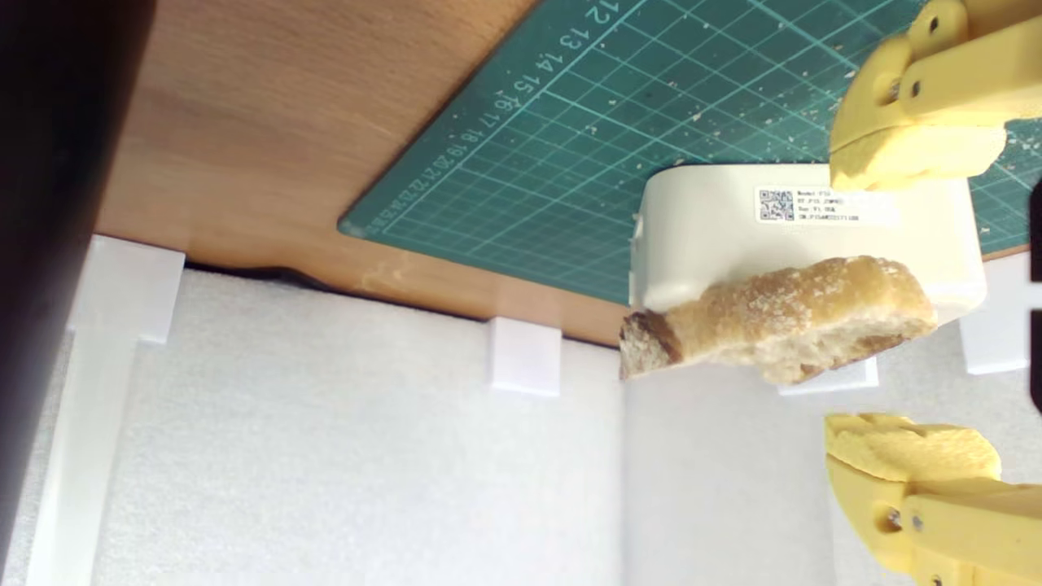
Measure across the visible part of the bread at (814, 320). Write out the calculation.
Real size ≈ 12.9 cm
Edges: (622, 363), (926, 296)
Apparent size = sqrt((926 - 622)^2 + (363 - 296)^2) = 311 px
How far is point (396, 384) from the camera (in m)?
0.50
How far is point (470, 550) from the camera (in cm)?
50.7
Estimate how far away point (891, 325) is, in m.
0.21
